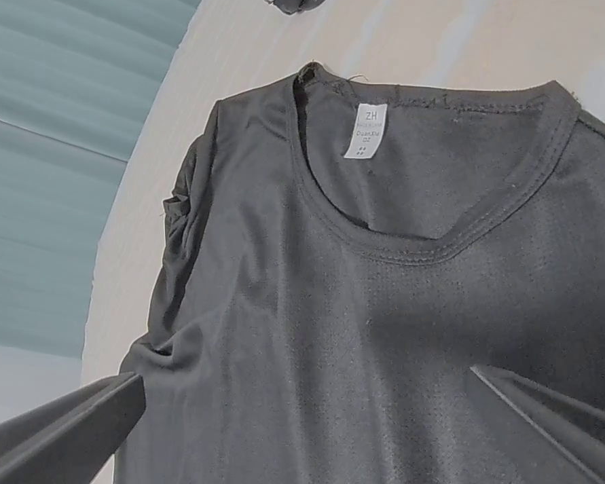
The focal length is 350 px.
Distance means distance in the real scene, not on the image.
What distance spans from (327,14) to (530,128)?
0.702 feet

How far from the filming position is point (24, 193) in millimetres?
1478

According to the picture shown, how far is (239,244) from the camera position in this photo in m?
0.267

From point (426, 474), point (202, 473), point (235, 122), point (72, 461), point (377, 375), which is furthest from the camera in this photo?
point (235, 122)

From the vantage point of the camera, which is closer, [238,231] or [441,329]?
[441,329]

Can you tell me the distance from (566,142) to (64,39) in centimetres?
170.6

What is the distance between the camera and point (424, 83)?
15.9 cm

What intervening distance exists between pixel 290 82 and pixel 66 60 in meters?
1.525

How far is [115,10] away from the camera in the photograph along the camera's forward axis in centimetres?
115.3

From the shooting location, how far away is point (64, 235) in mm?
1696

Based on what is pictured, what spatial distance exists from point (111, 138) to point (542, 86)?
1.732 m

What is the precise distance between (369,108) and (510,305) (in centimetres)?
12.5

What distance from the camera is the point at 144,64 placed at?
133.0 centimetres

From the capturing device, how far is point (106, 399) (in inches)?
2.89

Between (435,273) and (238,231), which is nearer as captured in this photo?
(435,273)

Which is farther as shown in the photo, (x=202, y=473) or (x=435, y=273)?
(x=202, y=473)

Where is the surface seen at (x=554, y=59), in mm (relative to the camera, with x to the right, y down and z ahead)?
(97, -67, 106)

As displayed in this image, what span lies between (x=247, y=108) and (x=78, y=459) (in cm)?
28.4

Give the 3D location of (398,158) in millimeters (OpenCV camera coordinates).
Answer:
(46, -39, 161)

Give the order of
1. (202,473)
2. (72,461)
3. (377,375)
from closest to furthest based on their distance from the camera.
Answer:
(72,461) < (377,375) < (202,473)

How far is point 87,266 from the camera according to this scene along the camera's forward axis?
1867 mm

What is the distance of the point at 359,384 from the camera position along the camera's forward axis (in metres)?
0.150

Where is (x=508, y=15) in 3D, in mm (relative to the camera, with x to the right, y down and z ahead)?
(93, -97, 123)
